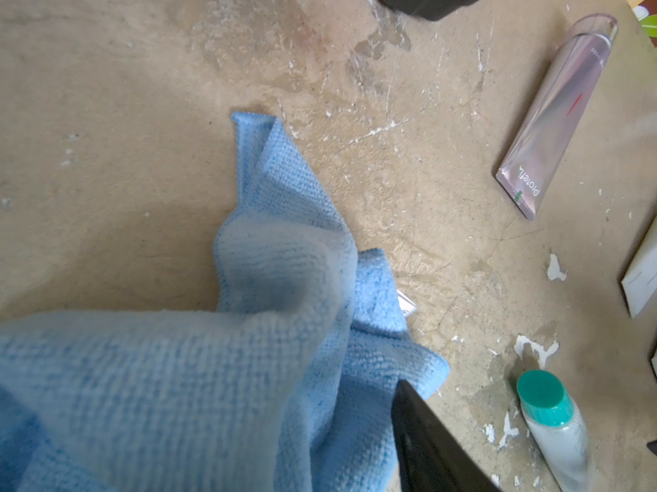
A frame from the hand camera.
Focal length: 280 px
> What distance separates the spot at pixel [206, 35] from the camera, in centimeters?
11.7 centimeters
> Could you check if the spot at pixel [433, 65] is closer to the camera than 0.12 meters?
No
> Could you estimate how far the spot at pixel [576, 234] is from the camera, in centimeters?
25.9 centimeters
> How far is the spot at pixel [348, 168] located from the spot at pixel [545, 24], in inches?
9.7 inches
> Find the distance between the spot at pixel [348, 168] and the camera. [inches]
5.9 inches
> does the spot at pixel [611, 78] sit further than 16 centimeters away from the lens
Yes
